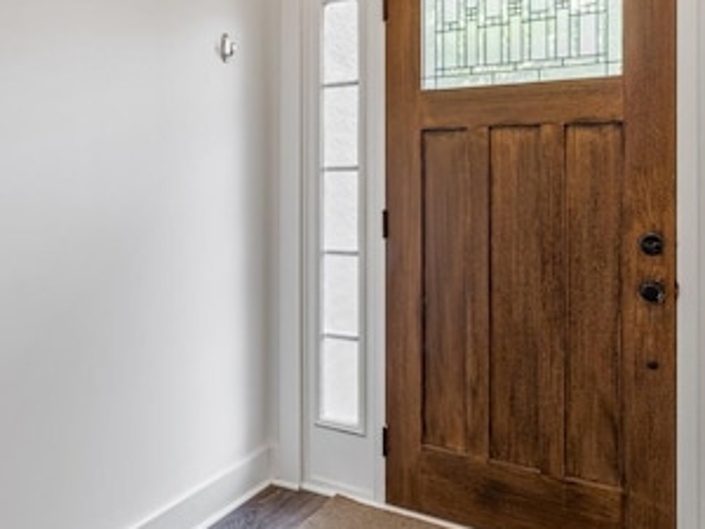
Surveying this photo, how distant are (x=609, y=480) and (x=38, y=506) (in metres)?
1.80

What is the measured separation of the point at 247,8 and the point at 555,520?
2286 millimetres

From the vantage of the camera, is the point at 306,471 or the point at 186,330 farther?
the point at 306,471

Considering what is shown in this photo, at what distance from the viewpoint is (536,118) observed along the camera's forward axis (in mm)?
2273

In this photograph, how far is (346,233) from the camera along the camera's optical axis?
108 inches

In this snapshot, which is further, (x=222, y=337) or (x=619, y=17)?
(x=222, y=337)

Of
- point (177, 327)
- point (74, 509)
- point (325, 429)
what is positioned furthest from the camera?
point (325, 429)

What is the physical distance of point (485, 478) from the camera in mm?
2520

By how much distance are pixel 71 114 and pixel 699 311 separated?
2.04 meters

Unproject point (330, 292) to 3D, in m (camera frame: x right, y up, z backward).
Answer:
(-0.11, -0.11, -2.80)

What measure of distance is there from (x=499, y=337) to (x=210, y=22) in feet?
5.38

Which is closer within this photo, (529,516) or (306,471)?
(529,516)

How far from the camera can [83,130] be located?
76.4 inches

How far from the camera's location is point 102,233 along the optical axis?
6.74ft

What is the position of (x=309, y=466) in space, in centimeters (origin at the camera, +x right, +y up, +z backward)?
(-20, -86, -290)

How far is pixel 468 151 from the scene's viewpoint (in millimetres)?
2405

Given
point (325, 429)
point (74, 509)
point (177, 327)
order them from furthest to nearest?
point (325, 429), point (177, 327), point (74, 509)

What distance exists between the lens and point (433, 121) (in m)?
2.46

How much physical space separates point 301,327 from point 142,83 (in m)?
1.24

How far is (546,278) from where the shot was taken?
7.63 ft

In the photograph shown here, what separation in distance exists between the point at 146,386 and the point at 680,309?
5.85 ft

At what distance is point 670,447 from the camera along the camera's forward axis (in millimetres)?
2193

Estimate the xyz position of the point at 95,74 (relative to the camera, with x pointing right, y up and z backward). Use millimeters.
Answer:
(-835, 617, -1960)
